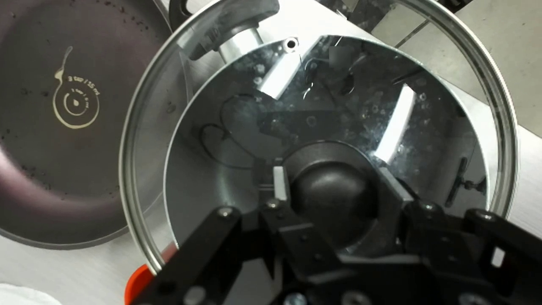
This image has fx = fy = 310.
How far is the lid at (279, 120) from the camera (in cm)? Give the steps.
Physical size ~ 24.8 cm
Edges: (121, 147), (504, 84)
Apparent size = sqrt((504 - 121)**2 + (147 - 84)**2) = 388 px
Distance = focal length * physical size / apparent size = 310 * 24.8 / 388 = 19.8 cm
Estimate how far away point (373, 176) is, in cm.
16.1
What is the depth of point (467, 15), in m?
1.114
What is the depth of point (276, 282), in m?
0.110
